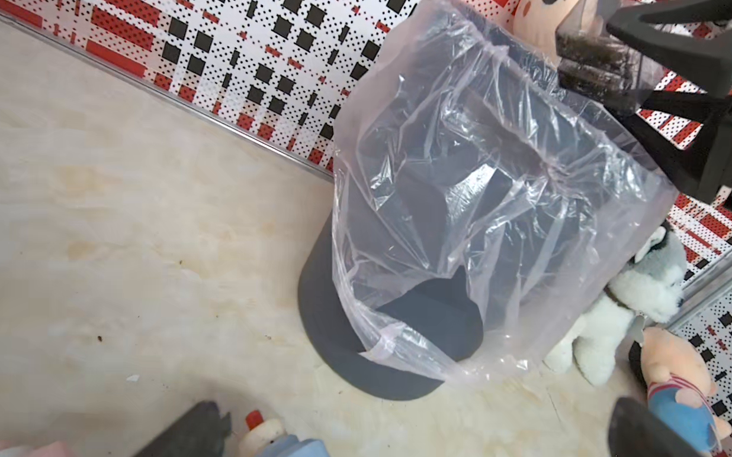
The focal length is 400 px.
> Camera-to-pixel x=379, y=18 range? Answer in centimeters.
~50.3 cm
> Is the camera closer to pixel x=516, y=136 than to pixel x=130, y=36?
Yes
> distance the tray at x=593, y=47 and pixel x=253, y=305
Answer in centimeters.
~33.7 cm
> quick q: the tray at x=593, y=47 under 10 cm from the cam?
No
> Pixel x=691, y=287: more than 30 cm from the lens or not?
Yes
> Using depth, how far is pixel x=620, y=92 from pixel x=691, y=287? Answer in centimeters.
~74.3 cm
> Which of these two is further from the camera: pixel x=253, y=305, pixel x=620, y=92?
Pixel x=253, y=305
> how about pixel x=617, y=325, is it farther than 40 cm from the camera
Yes
